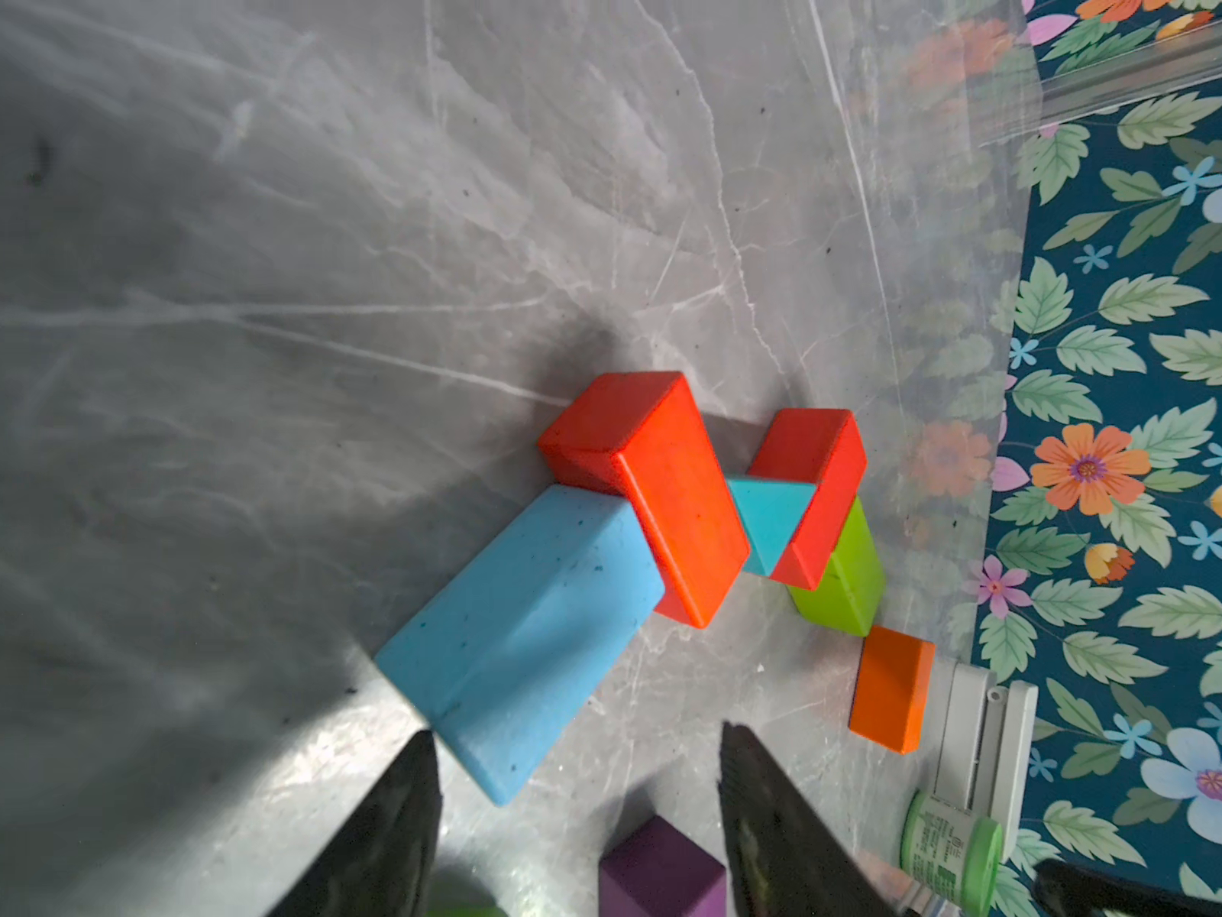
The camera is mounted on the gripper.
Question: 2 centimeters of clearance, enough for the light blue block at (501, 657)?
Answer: No

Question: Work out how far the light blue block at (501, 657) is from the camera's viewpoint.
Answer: The camera is 9.6 centimeters from the light blue block at (501, 657).

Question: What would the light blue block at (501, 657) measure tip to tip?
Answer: Approximately 5.5 centimeters.

